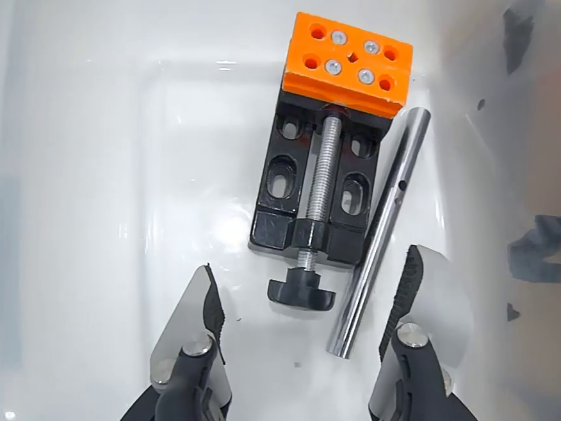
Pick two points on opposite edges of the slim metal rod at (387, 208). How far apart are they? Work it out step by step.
True span ≈ 15.1 cm
Edge pixels: (336, 356), (422, 108)
Span in pixels = sqrt((422 - 336)^2 + (356 - 108)^2) = 262 px
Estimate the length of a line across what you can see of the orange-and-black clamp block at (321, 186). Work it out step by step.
True span ≈ 12.8 cm
Edge pixels: (295, 306), (357, 28)
Span in pixels = sqrt((357 - 295)^2 + (306 - 28)^2) = 285 px
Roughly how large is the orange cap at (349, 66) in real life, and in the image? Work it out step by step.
True span ≈ 5.5 cm
Edge pixels: (288, 50), (408, 82)
Span in pixels = sqrt((408 - 288)^2 + (82 - 50)^2) = 124 px
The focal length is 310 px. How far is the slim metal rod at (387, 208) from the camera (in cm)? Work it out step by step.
Distance from the camera = focal length * true span / span in pixels = 310 * 15.1 / 262 = 17.9 cm
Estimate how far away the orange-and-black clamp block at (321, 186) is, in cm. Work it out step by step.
Distance from the camera = focal length * true span / span in pixels = 310 * 12.8 / 285 = 13.9 cm
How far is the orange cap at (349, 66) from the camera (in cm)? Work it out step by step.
Distance from the camera = focal length * true span / span in pixels = 310 * 5.5 / 124 = 13.8 cm
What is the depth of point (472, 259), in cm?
16.7
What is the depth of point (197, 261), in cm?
16.3
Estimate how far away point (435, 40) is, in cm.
17.2
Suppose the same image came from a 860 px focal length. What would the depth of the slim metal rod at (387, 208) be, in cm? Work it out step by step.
Distance from the camera = focal length * true span / span in pixels = 860 * 15.1 / 262 = 49.6 cm
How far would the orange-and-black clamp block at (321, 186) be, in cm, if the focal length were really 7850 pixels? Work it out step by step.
Distance from the camera = focal length * true span / span in pixels = 7850 * 12.8 / 285 = 352.6 cm
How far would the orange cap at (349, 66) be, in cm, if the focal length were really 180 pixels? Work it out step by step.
Distance from the camera = focal length * true span / span in pixels = 180 * 5.5 / 124 = 8.0 cm
